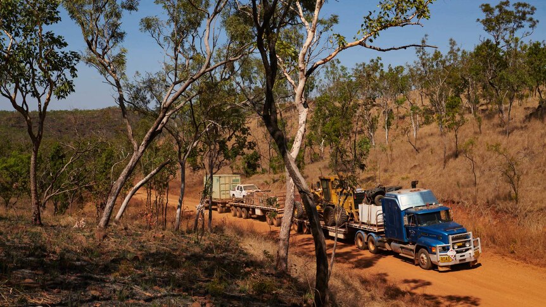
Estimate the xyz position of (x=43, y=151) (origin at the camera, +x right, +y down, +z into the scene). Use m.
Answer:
(-16.63, -0.14, 29.16)

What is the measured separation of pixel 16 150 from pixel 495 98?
145 feet

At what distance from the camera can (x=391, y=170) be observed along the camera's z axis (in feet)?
104

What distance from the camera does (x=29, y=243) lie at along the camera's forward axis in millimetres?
9773

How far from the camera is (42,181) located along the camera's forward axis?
83.6 feet

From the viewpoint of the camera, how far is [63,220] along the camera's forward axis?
15.6 meters

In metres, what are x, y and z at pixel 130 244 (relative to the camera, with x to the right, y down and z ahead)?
(-4.08, 2.60, 11.49)

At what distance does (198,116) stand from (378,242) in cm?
1075

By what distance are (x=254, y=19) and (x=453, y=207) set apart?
18.7 m

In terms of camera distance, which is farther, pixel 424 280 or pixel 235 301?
pixel 424 280

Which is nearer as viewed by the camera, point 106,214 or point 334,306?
point 334,306

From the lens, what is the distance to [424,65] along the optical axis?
1767 inches

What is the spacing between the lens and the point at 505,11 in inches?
1206

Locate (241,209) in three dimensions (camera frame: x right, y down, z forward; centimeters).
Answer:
(-236, 419, 3023)

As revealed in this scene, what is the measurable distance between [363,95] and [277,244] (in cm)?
1991

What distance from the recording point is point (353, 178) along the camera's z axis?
11320 millimetres

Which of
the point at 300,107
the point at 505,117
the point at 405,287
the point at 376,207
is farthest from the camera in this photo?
the point at 505,117

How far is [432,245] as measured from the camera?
14.0 m

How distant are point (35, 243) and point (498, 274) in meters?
14.0

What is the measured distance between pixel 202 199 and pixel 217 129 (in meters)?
3.88

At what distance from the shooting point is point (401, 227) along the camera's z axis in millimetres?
15594

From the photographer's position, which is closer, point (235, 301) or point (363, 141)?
point (235, 301)

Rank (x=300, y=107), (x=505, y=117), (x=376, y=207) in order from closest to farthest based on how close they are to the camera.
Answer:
(x=300, y=107)
(x=376, y=207)
(x=505, y=117)
